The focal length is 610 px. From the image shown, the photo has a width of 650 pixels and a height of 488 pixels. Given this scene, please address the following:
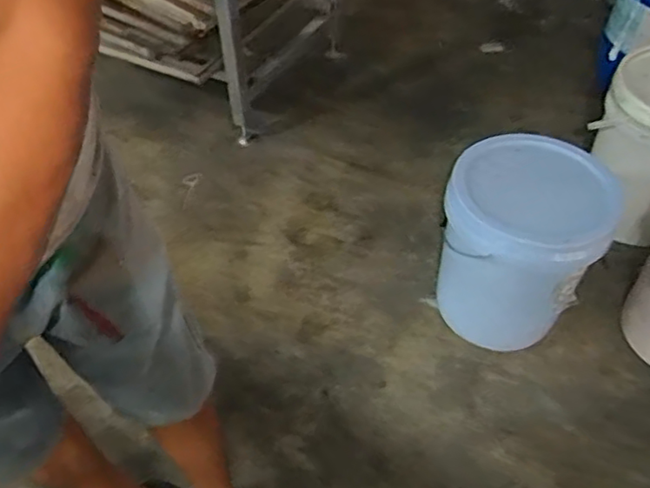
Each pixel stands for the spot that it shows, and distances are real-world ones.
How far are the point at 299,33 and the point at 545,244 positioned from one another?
3.549ft

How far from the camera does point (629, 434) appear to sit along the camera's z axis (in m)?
1.102

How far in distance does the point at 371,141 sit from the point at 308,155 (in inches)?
6.68

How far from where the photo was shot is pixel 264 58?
61.82 inches

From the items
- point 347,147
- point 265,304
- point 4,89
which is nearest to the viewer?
point 4,89

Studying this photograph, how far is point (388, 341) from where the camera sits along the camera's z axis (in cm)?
124.7

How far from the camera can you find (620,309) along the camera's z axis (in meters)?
1.225

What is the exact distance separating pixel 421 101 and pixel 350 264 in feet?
2.198

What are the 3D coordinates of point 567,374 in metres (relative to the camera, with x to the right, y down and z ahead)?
(0.460, 0.247, 1.171)

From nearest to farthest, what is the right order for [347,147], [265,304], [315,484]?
[315,484] → [265,304] → [347,147]

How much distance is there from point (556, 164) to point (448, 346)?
40.8 cm

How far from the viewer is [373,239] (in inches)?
55.03

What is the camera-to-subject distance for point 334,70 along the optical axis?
5.805 feet

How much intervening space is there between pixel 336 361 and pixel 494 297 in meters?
0.343

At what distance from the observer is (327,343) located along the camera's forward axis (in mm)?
1244

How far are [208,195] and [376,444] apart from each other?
74.6 cm

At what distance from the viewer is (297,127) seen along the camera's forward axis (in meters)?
1.658

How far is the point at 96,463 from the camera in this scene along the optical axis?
0.840m

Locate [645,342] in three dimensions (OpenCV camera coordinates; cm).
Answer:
(60.2, 18.5, 116.9)

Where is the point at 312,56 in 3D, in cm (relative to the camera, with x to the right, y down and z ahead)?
(-3.6, -53.2, 173.6)

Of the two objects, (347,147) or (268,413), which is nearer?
(268,413)

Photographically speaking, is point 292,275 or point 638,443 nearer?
point 638,443

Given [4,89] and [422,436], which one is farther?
[422,436]
